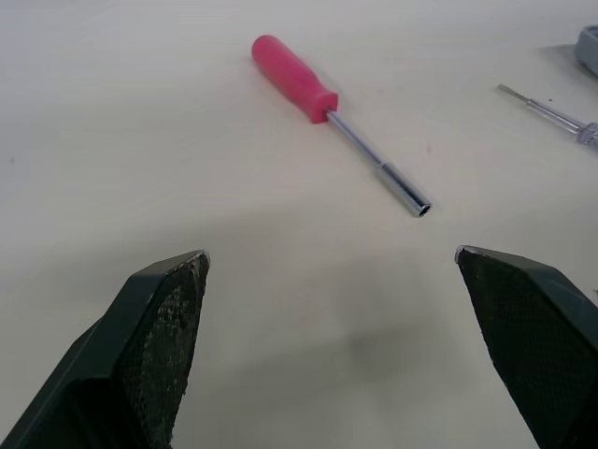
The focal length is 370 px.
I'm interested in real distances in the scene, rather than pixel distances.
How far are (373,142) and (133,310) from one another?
0.518 ft

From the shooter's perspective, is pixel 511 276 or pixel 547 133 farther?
pixel 547 133

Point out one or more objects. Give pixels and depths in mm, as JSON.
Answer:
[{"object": "pink driver", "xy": [318, 89], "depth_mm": 202}]

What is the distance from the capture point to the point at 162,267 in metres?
0.079

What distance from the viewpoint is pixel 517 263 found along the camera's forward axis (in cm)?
7.9

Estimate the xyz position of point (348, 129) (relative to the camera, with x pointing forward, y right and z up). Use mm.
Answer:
(195, 24, 52)

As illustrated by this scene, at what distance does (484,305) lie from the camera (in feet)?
0.295

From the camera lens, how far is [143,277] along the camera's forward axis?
0.237 ft

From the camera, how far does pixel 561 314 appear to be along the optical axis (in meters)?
0.064

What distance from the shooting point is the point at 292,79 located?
210 millimetres

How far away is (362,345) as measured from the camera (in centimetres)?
12.4

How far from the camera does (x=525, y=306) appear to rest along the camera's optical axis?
0.073 meters

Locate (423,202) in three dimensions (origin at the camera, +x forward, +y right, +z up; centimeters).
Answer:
(16.4, 5.4, 1.1)

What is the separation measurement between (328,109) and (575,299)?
0.522 ft

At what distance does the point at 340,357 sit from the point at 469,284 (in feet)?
0.159

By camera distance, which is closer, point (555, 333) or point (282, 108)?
point (555, 333)

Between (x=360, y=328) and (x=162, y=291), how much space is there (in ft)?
0.256

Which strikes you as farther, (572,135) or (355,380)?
(572,135)
